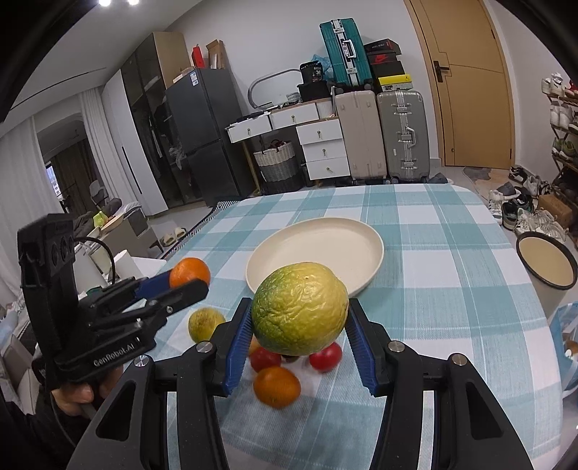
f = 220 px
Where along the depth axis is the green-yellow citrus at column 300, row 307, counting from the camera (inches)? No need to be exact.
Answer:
4in.
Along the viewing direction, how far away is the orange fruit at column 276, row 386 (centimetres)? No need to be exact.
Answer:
17cm.
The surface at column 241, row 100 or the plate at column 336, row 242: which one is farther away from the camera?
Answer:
The surface at column 241, row 100.
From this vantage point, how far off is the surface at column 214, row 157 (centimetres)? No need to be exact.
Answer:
204cm.
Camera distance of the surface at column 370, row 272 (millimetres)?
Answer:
300mm.
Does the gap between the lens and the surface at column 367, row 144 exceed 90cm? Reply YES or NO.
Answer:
YES.
